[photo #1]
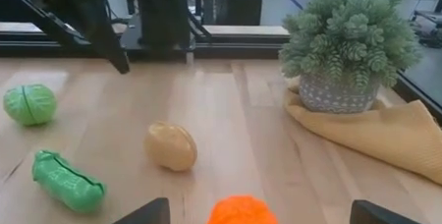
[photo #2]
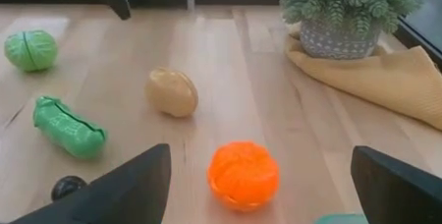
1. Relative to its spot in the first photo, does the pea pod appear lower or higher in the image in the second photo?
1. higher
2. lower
1
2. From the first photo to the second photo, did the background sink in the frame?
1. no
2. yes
1
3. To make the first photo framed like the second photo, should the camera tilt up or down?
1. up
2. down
2
